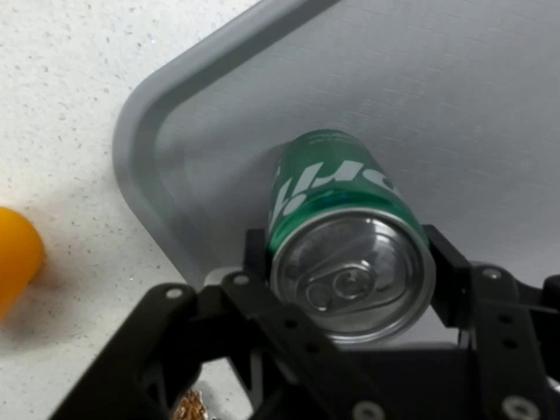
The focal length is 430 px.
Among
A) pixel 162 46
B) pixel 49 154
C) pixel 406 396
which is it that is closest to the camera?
pixel 406 396

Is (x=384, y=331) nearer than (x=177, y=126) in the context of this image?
Yes

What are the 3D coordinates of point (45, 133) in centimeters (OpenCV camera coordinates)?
(-13.8, -4.5, 24.4)

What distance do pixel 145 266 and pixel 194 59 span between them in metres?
0.139

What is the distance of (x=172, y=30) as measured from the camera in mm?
223

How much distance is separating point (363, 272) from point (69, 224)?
20.3 centimetres

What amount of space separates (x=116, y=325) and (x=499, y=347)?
26.9 cm

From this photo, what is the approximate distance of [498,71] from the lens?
0.231 meters

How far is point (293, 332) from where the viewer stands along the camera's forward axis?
3.58 inches

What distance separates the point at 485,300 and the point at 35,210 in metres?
0.258

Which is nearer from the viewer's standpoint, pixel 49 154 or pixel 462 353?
pixel 462 353

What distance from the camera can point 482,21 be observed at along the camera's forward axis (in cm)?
22.2

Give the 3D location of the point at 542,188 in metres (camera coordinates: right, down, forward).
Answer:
(0.154, -0.013, 0.257)

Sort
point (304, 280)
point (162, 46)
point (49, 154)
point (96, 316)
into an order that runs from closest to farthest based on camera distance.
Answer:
point (304, 280) → point (162, 46) → point (49, 154) → point (96, 316)

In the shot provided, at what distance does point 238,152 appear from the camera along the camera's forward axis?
9.70 inches

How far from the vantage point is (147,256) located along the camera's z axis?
27.5cm

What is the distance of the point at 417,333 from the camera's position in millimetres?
299

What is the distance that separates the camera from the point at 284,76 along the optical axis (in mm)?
231

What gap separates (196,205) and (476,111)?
0.169 meters

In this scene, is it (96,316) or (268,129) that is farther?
(96,316)

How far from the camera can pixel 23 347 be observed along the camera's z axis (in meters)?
0.303

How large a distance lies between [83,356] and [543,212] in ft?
1.058

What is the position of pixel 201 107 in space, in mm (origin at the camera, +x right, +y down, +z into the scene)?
(-44, -57, 236)
